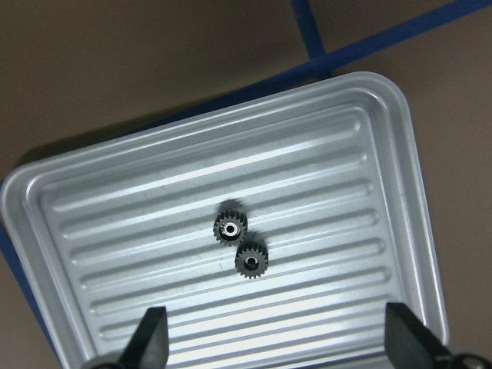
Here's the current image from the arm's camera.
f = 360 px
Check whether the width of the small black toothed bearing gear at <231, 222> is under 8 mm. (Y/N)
N
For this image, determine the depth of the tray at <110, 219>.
Approx. 234 mm
